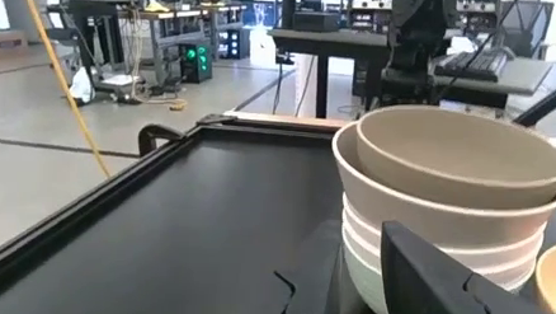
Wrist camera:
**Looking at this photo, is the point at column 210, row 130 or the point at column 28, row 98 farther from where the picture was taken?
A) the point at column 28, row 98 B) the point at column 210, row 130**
A

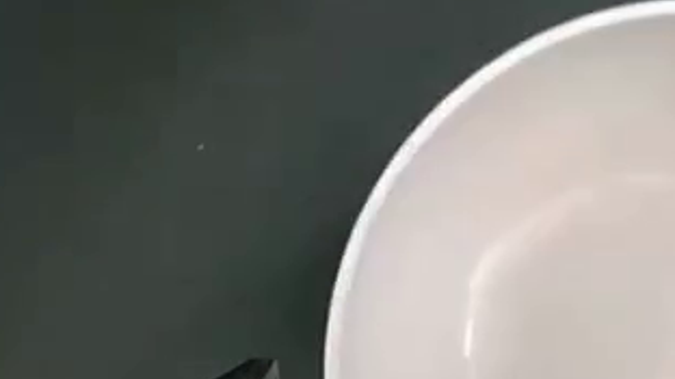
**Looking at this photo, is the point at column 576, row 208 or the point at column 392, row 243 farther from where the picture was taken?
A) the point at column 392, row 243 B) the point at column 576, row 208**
B

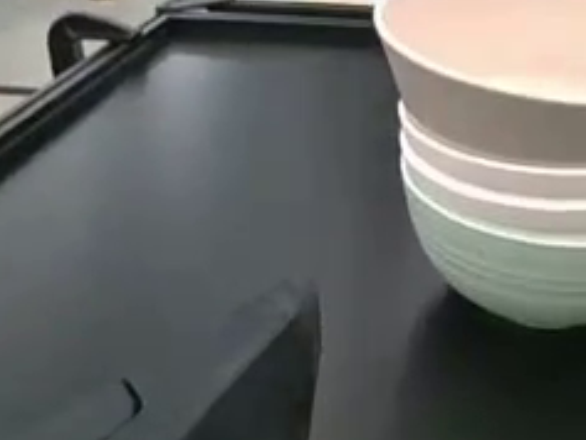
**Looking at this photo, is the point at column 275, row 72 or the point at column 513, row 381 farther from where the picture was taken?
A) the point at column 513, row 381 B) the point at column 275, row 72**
B

